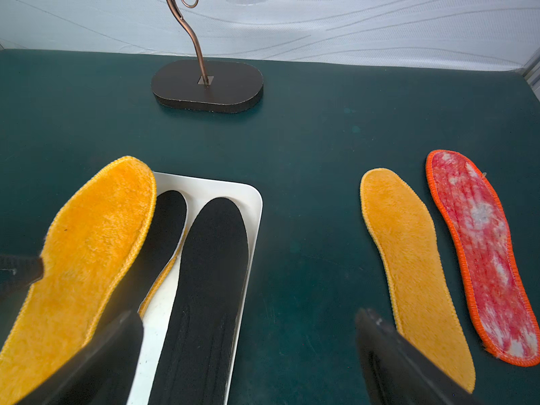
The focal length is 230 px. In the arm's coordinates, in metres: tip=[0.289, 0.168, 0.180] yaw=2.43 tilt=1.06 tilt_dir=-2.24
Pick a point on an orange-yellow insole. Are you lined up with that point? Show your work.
Orange-yellow insole: at (399, 221)
Where the gripper would land, going straight down: (255, 350)
Offset right in the picture ~ 0.188 m
Offset up in the picture ~ 0.133 m
Picture right, in the arm's axes = (cos(yaw), sin(yaw)) = (cos(2.43), sin(2.43)) = (-0.757, 0.653)
Picture up, in the arm's axes = (-sin(yaw), cos(yaw)) = (-0.653, -0.757)
Move = offset right * picture right + offset up * picture up = 0.188 * (-0.757, 0.653) + 0.133 * (-0.653, -0.757) = (-0.229, 0.022) m
Goal = tip + move = (0.289, 0.168) + (-0.229, 0.022) = (0.060, 0.190) m
Length of the move = sqrt((-0.229)**2 + 0.022**2) = 0.230 m
Lined up (within 0.02 m)? 0.230 >= 0.02, so no
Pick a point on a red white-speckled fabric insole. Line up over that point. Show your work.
Red white-speckled fabric insole: at (464, 194)
Where the gripper would land, going straight down: (255, 350)
Offset right in the picture ~ 0.282 m
Offset up in the picture ~ 0.167 m
Picture right, in the arm's axes = (cos(yaw), sin(yaw)) = (cos(2.43), sin(2.43)) = (-0.757, 0.653)
Picture up, in the arm's axes = (-sin(yaw), cos(yaw)) = (-0.653, -0.757)
Move = offset right * picture right + offset up * picture up = 0.282 * (-0.757, 0.653) + 0.167 * (-0.653, -0.757) = (-0.323, 0.058) m
Goal = tip + move = (0.289, 0.168) + (-0.323, 0.058) = (-0.034, 0.226) m
Length of the move = sqrt((-0.323)**2 + 0.058**2) = 0.328 m
Lined up to begin with (within 0.02 m)? 0.328 >= 0.02, so no
